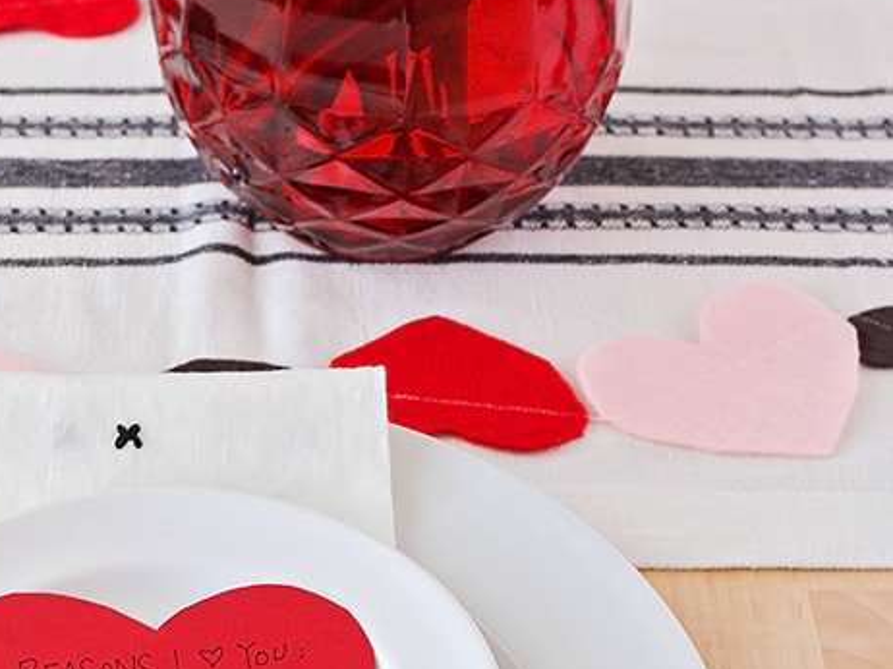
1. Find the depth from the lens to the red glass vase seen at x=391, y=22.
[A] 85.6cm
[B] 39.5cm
A
